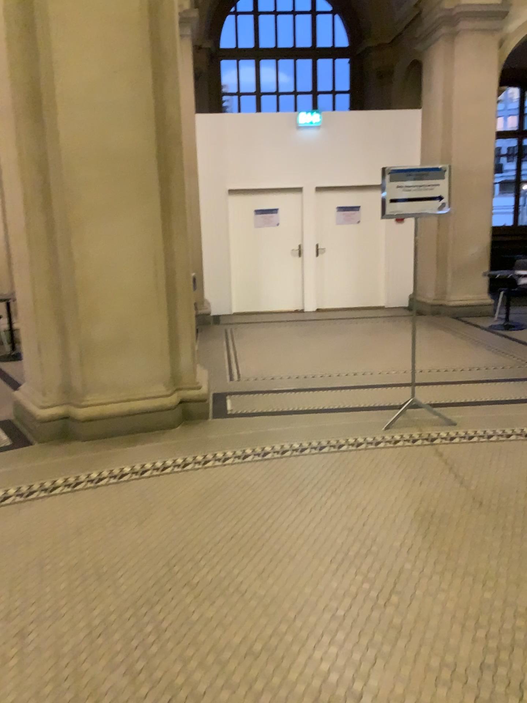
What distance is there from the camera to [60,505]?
303 cm

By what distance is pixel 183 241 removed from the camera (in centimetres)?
421

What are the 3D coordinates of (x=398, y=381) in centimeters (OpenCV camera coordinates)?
(114, 32, 490)

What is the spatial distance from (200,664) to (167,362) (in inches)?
100

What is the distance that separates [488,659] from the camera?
188 centimetres

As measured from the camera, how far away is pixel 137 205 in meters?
3.89

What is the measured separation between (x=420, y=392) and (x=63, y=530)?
9.95 feet

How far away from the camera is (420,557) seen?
2445 mm

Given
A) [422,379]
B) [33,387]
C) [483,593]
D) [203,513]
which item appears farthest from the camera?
[422,379]

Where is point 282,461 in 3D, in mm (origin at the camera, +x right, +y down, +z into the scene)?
(123, 710, 3520)

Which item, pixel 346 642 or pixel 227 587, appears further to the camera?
pixel 227 587

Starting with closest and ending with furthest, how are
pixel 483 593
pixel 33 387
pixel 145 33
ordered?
pixel 483 593 → pixel 145 33 → pixel 33 387

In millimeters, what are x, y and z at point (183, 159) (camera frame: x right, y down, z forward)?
(-549, -1290, 4078)

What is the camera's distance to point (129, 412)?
13.3ft

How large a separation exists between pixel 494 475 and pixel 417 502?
574mm

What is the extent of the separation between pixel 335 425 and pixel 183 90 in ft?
8.34

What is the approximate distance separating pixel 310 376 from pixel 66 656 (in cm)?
331

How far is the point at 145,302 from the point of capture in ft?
13.3

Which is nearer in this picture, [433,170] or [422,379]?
[433,170]

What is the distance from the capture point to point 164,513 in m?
2.90

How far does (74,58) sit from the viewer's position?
3.62 m

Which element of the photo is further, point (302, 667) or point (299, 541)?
point (299, 541)

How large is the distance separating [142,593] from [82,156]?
2.69 meters
